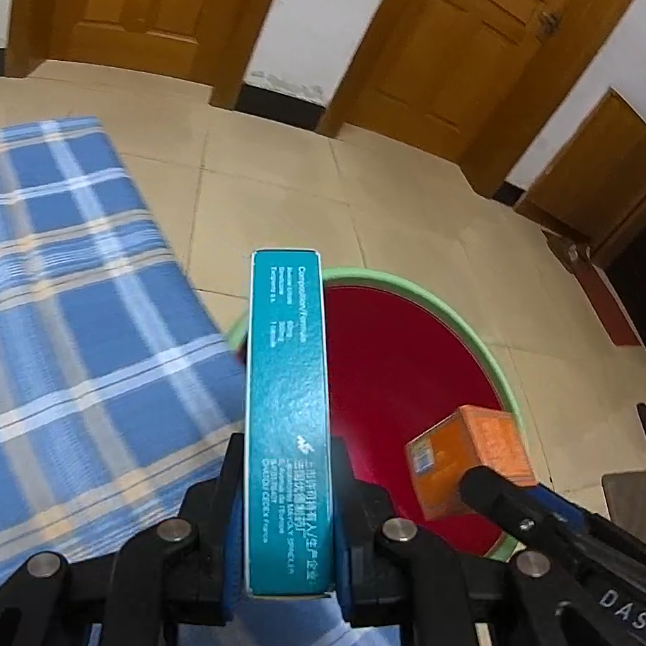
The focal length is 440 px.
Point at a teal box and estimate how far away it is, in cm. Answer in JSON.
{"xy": [289, 504], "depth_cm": 8.9}
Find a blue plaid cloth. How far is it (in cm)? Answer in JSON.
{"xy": [6, 272], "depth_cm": 19.9}
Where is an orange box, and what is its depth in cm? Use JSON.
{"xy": [473, 437], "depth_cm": 18.1}
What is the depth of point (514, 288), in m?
1.557
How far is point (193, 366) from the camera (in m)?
0.211
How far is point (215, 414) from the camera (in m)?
0.200
